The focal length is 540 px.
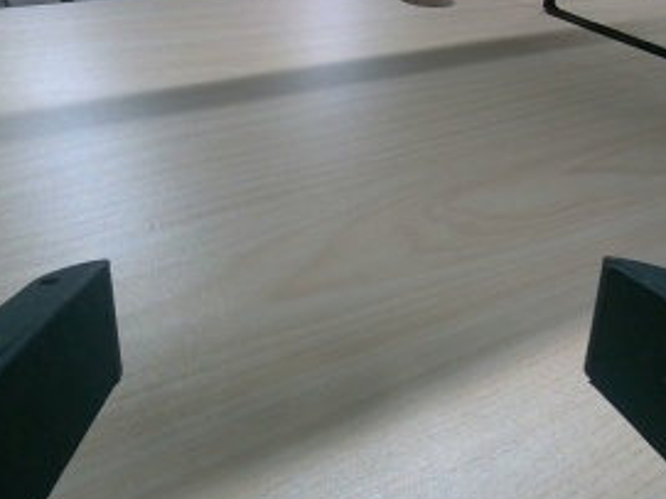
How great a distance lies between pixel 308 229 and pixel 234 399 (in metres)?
0.090

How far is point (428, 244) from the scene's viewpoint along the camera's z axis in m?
0.233

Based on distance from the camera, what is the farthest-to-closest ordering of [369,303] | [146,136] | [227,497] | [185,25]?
[185,25], [146,136], [369,303], [227,497]

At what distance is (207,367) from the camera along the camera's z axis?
17.2cm

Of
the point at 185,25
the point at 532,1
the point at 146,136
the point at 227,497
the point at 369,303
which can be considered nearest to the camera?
the point at 227,497

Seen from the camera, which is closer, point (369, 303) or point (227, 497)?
point (227, 497)

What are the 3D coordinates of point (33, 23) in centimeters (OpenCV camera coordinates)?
(-24.3, -18.3, 41.6)

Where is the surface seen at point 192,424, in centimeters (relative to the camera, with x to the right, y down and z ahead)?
(-4.1, 5.1, 15.6)

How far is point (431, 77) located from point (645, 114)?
143mm

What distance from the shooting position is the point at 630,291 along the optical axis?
8.7 centimetres

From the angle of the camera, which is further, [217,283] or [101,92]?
[101,92]

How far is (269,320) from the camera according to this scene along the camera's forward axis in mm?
190

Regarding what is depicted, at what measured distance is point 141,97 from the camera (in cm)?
32.4

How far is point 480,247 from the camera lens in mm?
234

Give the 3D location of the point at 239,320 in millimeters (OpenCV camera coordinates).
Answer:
(-33, 25, 189)

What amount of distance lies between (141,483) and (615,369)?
0.118 m

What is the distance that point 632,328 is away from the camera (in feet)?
0.284

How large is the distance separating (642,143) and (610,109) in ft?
0.153

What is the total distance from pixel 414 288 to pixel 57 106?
23.9cm

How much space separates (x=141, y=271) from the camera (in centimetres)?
20.4

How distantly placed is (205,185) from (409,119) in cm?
13.9

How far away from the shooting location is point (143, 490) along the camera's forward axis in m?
0.139
